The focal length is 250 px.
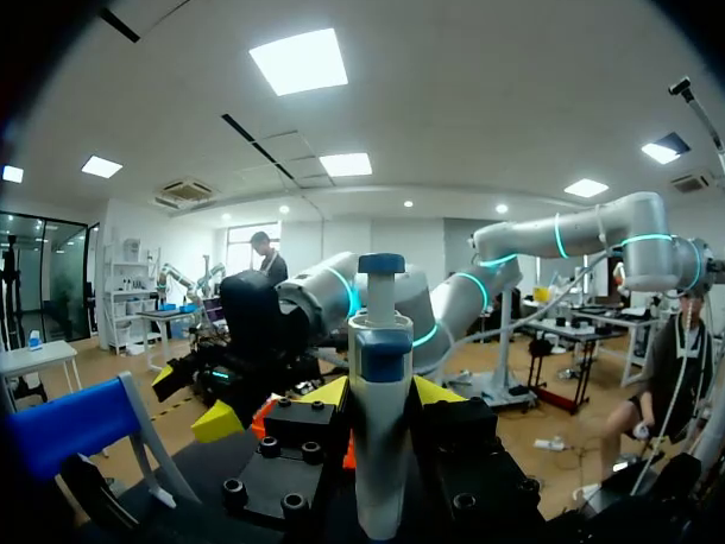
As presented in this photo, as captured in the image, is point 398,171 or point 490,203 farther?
point 490,203

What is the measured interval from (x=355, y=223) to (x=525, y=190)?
3454 mm

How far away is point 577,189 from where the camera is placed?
2721 millimetres

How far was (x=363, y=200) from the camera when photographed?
426.5cm

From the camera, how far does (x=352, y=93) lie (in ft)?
5.520

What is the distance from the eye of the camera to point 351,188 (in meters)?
3.780

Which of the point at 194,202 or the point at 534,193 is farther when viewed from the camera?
the point at 194,202

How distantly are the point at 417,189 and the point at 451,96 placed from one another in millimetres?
2066

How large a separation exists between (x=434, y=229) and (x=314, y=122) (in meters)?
3.803

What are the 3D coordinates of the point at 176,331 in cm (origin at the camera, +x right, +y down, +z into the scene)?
(-372.2, 112.4, 391.5)

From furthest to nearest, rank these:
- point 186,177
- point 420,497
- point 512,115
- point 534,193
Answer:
point 534,193, point 186,177, point 512,115, point 420,497

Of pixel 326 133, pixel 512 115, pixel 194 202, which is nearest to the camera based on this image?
pixel 512 115

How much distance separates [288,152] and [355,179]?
1239mm

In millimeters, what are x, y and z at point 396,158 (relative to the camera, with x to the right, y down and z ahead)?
(403, -1416, 2897)

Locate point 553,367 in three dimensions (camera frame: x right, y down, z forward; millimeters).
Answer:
(2566, 1274, 2512)

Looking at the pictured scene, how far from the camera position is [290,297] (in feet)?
1.009

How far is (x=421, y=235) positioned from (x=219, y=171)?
13.375 ft

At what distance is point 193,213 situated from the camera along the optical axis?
400.9cm

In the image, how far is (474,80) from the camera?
1359 millimetres

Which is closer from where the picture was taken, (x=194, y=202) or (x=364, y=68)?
(x=364, y=68)

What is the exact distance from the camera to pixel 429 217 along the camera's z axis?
17.269ft

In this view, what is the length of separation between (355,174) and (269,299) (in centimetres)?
334.9

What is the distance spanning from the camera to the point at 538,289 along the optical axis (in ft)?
12.687
